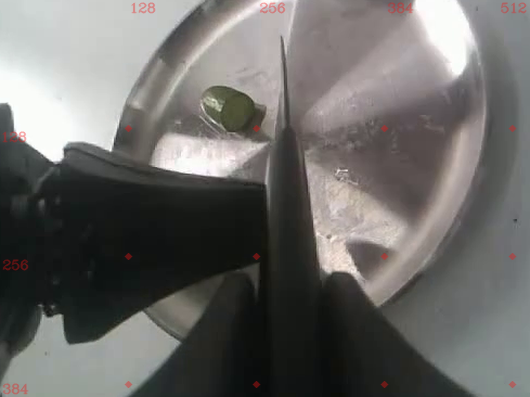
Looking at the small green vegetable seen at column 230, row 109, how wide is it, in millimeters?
About 25mm.
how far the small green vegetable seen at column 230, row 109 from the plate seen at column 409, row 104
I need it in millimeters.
About 112mm.
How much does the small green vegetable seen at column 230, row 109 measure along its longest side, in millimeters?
About 35mm.
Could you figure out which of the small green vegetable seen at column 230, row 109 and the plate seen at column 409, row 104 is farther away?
The small green vegetable.
